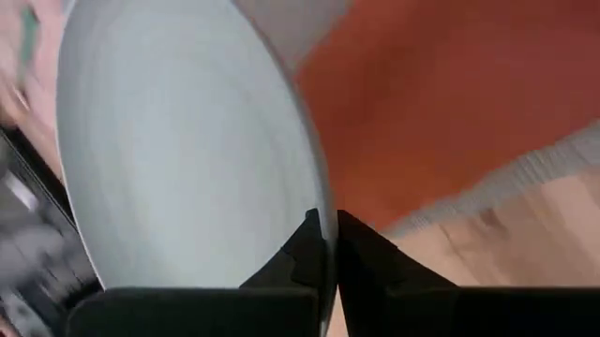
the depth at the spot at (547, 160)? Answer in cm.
16.3 centimetres.
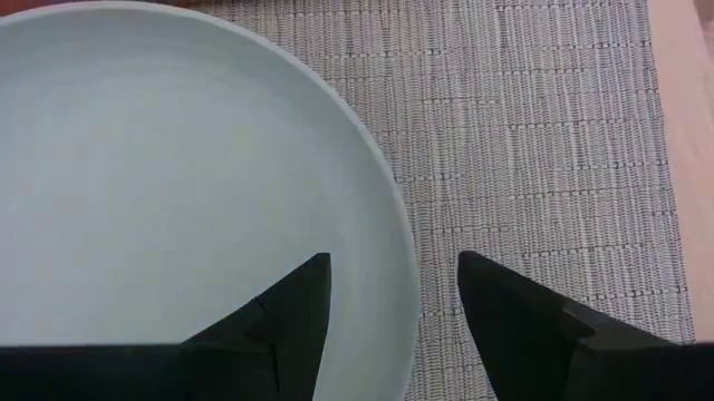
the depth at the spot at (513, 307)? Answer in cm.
7.4 centimetres.
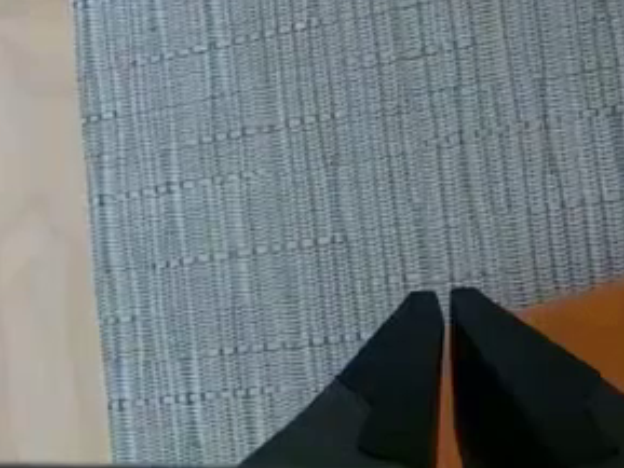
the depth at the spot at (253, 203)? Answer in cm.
18.6 centimetres.
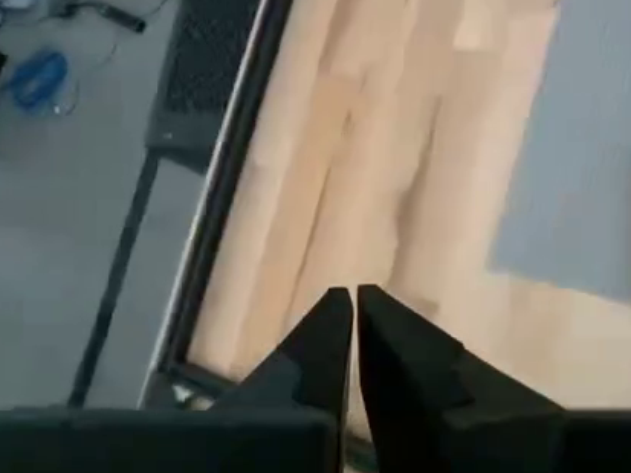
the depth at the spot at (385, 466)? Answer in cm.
8.4 centimetres.
